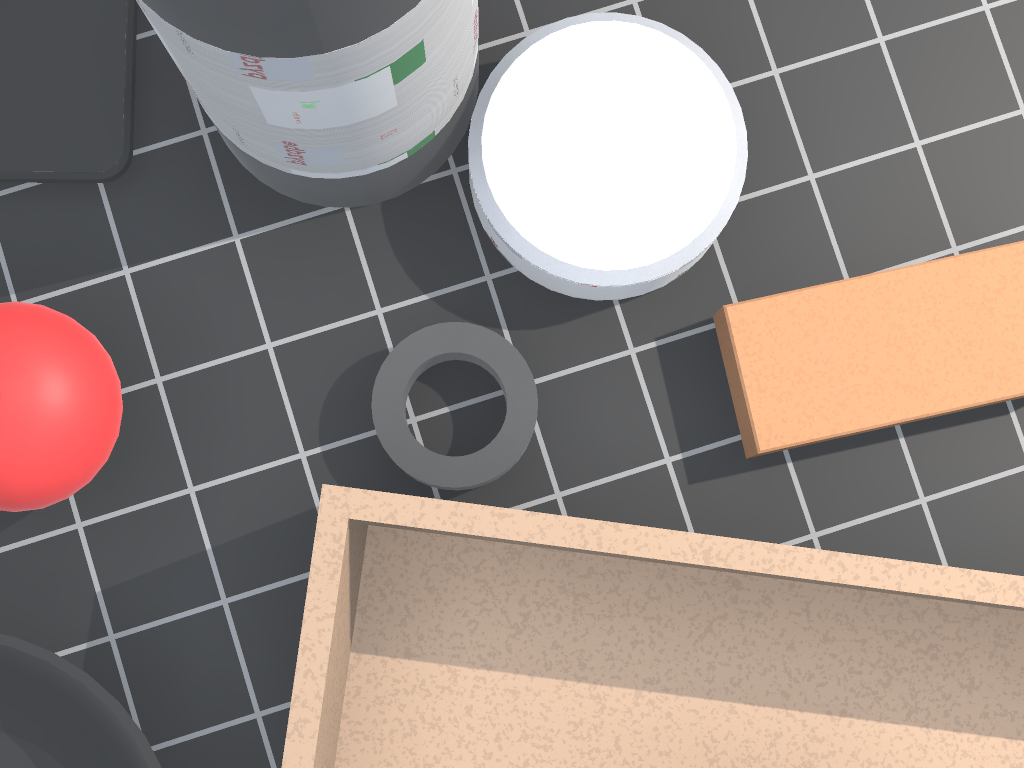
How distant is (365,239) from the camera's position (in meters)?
0.519

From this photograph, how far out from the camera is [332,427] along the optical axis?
1.681 ft

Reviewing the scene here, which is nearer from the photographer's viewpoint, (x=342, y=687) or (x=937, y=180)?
(x=342, y=687)

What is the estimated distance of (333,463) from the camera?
511mm

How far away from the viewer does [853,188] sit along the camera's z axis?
0.523 metres

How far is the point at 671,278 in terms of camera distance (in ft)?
1.657

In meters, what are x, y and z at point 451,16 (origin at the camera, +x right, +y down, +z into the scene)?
(-0.015, -0.091, 0.403)

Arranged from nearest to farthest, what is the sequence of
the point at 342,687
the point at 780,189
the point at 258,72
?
the point at 258,72 < the point at 342,687 < the point at 780,189

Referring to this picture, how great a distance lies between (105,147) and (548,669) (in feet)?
0.706

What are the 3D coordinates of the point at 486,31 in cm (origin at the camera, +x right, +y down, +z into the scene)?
(-0.8, -11.5, 52.7)

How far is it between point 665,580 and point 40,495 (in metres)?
0.190

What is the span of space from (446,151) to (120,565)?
0.165m

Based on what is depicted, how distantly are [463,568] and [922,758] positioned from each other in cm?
15.3

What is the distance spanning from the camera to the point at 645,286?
49.7 cm

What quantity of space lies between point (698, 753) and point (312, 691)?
0.135 metres

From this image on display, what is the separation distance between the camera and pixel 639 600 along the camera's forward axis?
0.505m

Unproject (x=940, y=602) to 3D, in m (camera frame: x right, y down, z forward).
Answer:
(0.134, 0.068, 0.506)

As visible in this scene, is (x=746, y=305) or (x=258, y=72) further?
(x=746, y=305)

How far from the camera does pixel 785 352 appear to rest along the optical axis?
493 millimetres

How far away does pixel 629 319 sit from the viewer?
0.518 meters

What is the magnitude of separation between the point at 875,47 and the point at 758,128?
0.047 metres

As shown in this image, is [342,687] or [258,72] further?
[342,687]

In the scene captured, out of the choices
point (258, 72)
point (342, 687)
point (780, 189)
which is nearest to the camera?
point (258, 72)
